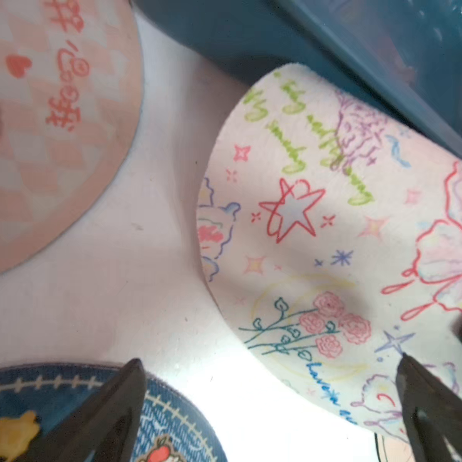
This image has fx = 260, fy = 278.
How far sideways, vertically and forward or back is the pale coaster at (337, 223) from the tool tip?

Right: 0.027 m / up: 0.044 m / forward: 0.028 m

